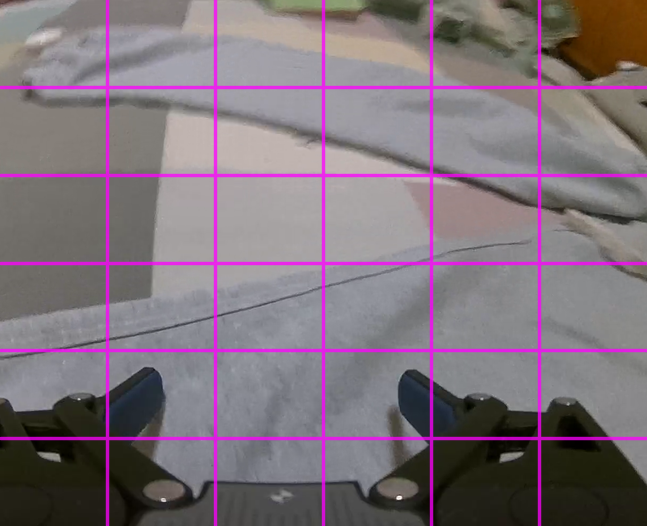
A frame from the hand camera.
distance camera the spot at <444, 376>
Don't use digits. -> Eighteen centimetres
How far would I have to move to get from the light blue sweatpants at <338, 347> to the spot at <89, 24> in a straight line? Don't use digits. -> Fifty-nine centimetres
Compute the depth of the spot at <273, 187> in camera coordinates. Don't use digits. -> Twenty-five centimetres
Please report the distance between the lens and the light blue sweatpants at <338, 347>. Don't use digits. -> Eighteen centimetres
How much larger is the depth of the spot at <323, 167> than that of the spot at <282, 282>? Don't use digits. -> Eight centimetres
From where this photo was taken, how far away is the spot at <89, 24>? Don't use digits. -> Forty-four centimetres
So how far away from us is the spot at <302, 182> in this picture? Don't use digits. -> Twenty-six centimetres
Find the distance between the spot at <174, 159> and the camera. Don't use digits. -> Twenty-five centimetres
